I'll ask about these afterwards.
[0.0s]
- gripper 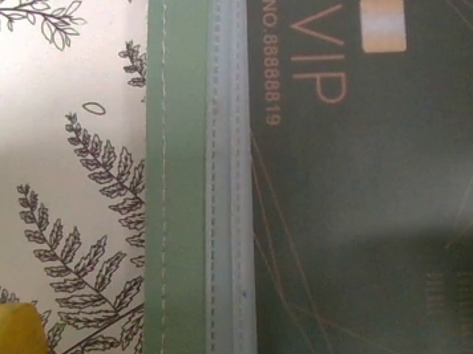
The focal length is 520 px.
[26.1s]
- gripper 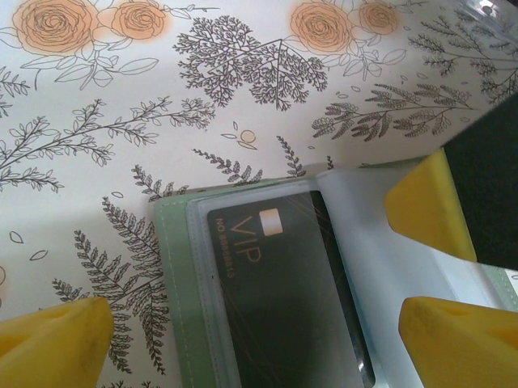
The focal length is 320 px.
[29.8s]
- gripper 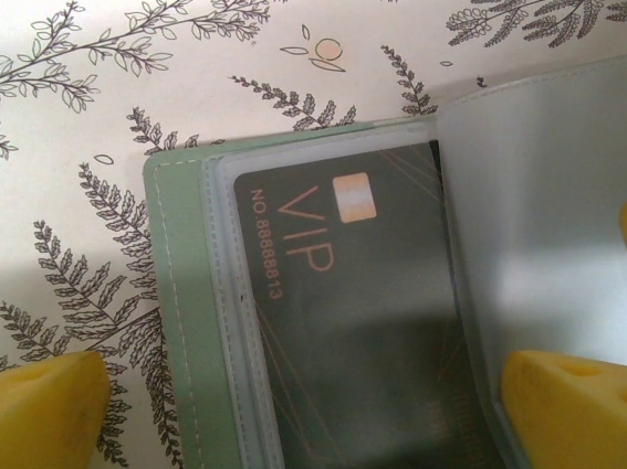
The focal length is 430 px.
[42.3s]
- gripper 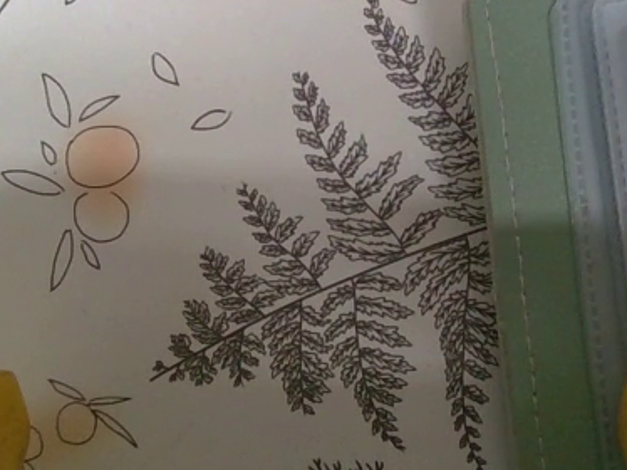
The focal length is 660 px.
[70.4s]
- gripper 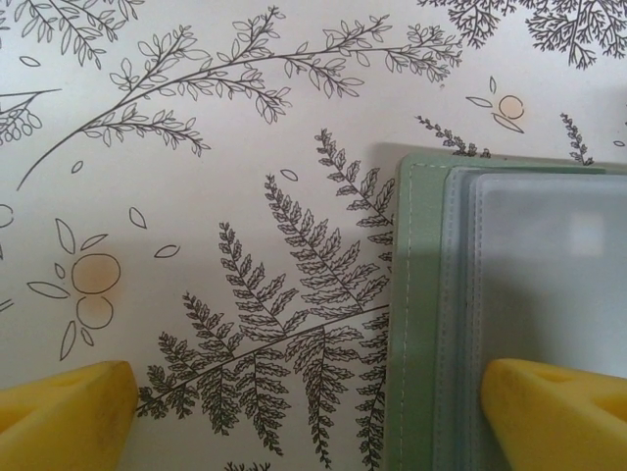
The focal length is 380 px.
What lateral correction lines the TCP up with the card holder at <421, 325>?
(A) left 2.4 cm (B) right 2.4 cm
B
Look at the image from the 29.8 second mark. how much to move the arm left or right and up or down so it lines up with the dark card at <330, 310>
Right 0.2 cm; up 1.1 cm.
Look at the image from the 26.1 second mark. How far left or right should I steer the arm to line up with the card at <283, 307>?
Right 0.7 cm.
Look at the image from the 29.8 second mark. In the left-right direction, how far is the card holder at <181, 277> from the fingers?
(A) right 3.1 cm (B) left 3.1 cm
B
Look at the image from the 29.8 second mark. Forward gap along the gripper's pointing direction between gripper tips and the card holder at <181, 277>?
1.1 cm.
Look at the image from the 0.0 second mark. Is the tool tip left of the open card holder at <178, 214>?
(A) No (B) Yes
A
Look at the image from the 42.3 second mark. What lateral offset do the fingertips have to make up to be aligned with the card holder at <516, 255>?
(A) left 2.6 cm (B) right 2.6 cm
B
